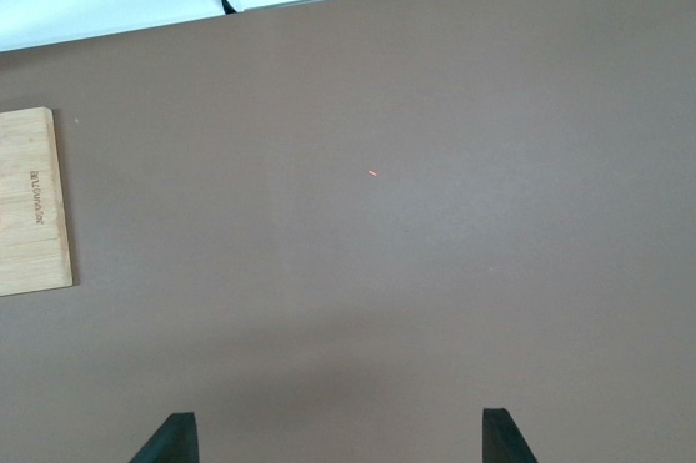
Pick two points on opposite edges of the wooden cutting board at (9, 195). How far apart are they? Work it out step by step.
Real span ~ 23.6 cm
Edge pixels: (0, 114), (22, 293)
Apparent span = sqrt((22 - 0)**2 + (293 - 114)**2) = 180 px
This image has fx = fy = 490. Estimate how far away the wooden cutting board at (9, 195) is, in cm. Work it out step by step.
Distance = focal length * real span / apparent span = 490 * 23.6 / 180 = 64.2 cm
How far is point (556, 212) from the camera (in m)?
0.615
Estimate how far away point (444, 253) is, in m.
0.619
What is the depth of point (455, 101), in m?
0.622
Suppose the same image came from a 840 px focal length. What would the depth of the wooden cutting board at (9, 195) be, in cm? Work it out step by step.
Distance = focal length * real span / apparent span = 840 * 23.6 / 180 = 110.1 cm
